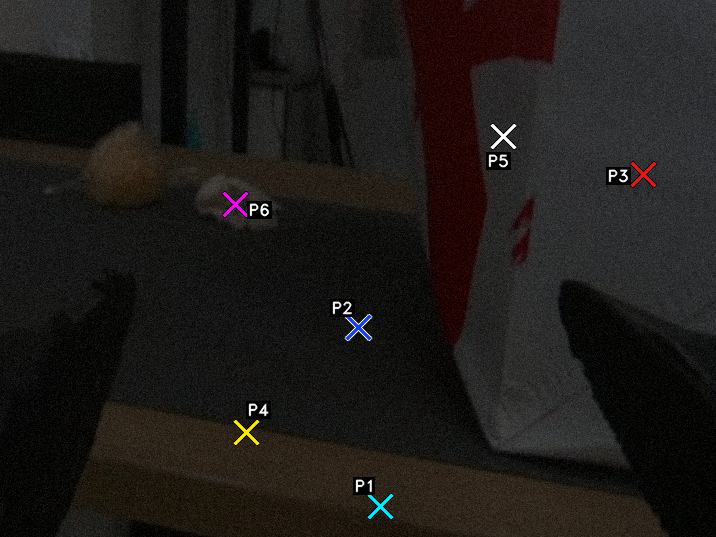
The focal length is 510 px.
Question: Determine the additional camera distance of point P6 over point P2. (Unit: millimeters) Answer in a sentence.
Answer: I'd say 181 millimeters.

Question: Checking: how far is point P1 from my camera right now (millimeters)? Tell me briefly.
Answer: About 223 millimeters.

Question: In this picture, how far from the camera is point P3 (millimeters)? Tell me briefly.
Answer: Close to 223 millimeters.

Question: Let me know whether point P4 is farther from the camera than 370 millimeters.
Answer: no

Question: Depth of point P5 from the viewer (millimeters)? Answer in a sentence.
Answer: Point P5 sits about 235 millimeters away.

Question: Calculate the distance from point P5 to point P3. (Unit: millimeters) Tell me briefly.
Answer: About 56 millimeters apart.

